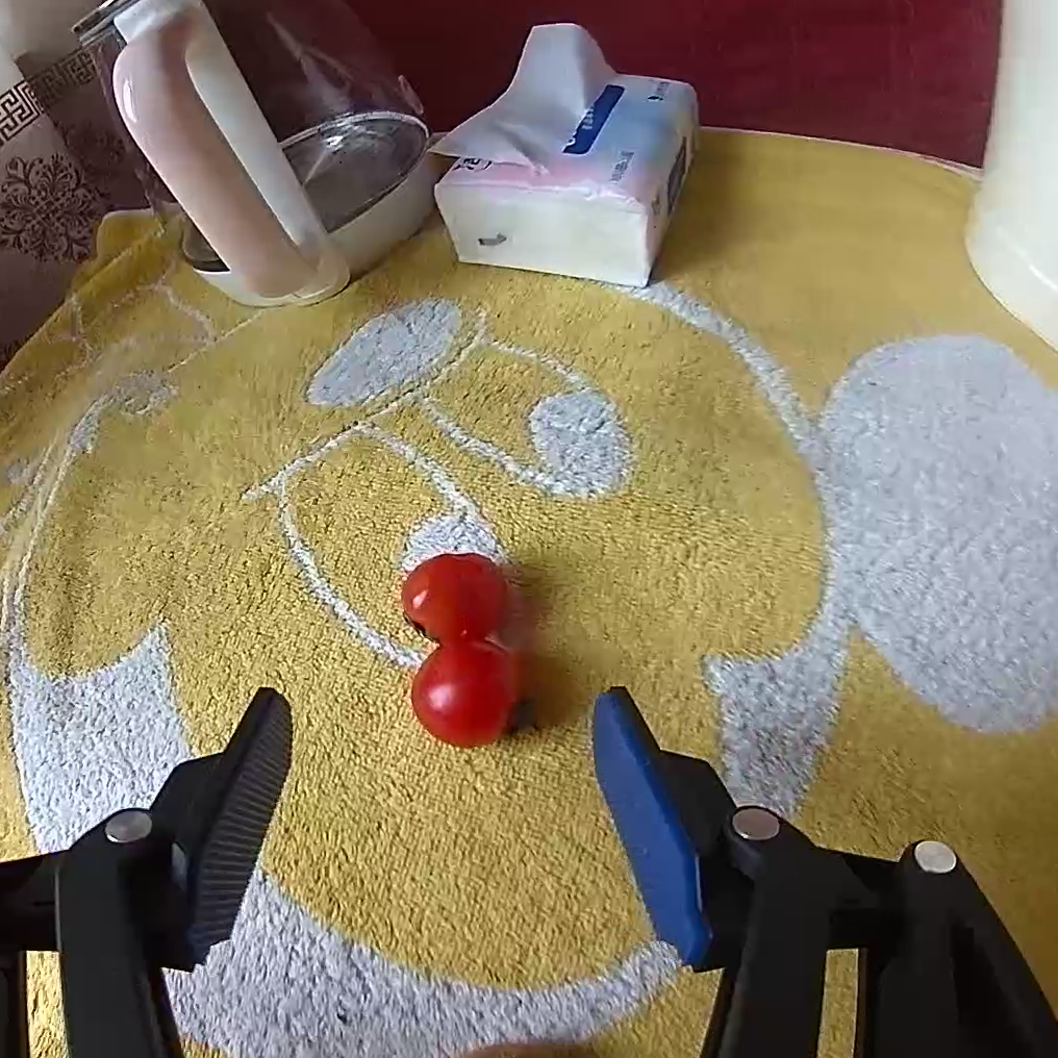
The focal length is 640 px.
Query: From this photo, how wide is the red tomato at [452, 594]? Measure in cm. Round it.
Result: 3 cm.
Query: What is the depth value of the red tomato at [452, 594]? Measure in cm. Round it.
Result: 17 cm.
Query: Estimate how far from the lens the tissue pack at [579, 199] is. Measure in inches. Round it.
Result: 9 in.
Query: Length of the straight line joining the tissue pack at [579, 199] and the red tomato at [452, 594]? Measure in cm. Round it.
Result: 16 cm.
